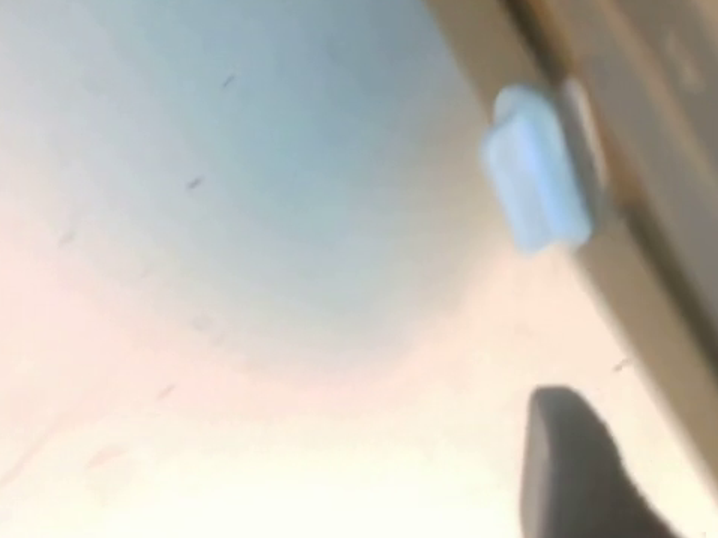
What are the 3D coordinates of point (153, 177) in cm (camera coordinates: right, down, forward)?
(-6.4, -2.9, 28.3)

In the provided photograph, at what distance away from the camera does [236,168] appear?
0.977ft

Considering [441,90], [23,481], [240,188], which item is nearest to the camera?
[23,481]

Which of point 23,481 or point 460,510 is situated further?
point 460,510

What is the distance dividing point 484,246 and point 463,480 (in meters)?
0.089

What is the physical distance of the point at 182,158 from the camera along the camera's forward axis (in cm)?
28.8

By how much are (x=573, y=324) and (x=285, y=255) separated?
134mm

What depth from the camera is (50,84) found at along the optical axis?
26.8 cm

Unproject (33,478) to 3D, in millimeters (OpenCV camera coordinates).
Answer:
(-93, 60, 258)

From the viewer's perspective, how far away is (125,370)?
0.896 feet

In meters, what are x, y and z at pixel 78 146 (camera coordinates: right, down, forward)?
(-0.084, -0.037, 0.271)

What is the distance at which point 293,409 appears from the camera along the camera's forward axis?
30.3 centimetres

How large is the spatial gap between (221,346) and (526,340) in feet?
0.428

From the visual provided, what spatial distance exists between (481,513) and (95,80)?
20.6 cm

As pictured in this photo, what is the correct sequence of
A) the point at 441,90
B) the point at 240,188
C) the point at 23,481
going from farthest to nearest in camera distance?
the point at 441,90 → the point at 240,188 → the point at 23,481

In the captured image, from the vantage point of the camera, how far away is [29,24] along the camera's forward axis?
10.47 inches

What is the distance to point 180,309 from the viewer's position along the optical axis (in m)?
0.284

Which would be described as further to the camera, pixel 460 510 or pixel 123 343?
pixel 460 510

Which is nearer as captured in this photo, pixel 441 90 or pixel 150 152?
pixel 150 152

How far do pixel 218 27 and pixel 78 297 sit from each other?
100mm

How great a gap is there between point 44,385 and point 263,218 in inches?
3.47

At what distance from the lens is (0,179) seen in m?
0.258

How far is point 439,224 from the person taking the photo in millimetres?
341
